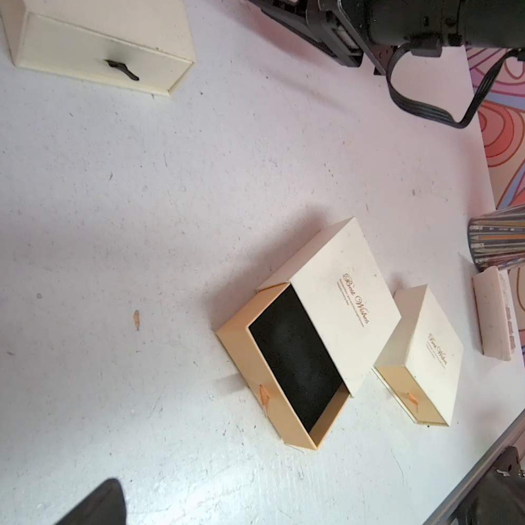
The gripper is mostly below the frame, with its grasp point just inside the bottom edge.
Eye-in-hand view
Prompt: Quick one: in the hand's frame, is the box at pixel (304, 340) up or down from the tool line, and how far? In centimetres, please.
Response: Down 4.3 cm.

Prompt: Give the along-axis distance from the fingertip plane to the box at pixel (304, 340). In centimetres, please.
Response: 13.8 cm.

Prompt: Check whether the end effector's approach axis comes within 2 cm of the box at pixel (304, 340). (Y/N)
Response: N.

